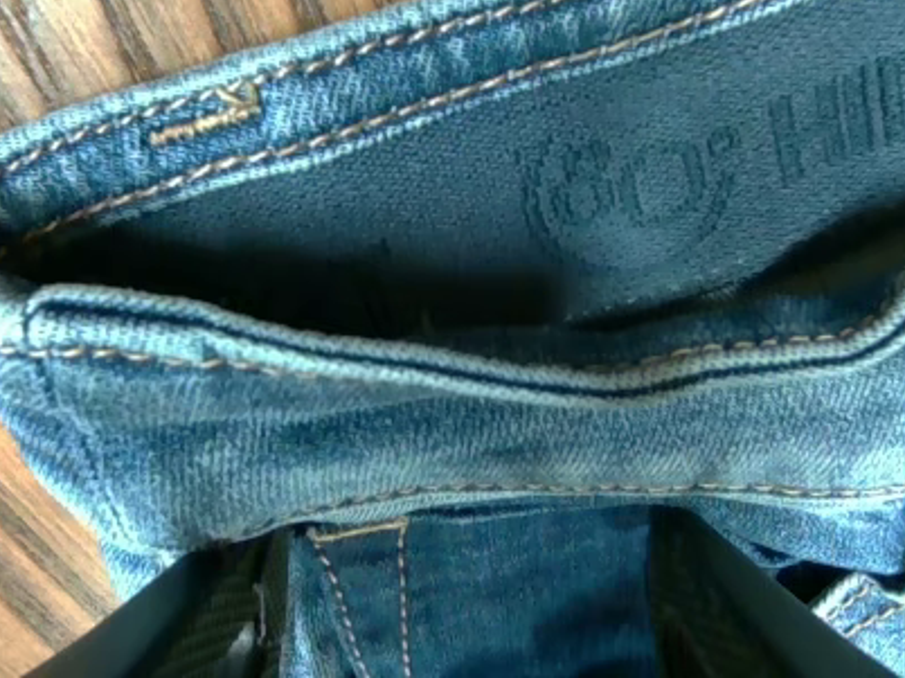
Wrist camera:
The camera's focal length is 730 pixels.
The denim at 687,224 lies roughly 5 centimetres from the fingertips.
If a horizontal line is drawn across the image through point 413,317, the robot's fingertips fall below it.
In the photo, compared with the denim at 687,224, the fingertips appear lower.
